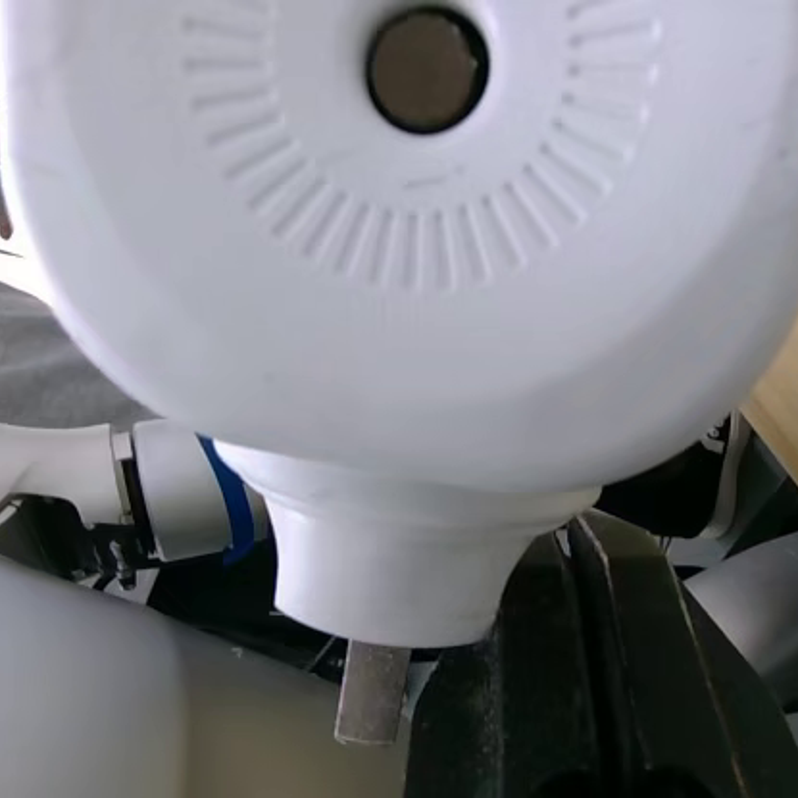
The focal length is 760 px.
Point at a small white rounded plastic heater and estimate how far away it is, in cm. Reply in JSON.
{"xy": [454, 260], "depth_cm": 5.2}
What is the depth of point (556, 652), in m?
0.066
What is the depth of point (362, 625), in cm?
6.3
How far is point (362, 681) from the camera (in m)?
0.077
